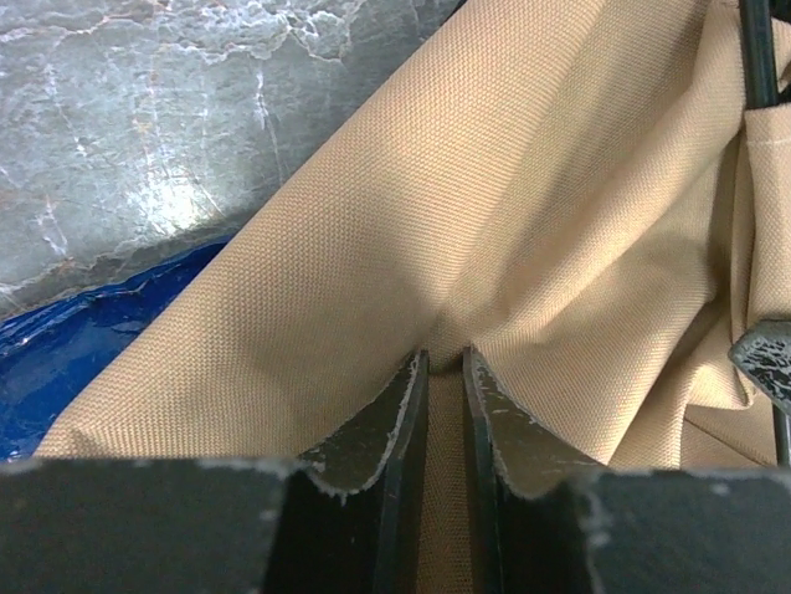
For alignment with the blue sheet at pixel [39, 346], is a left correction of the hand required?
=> Yes.
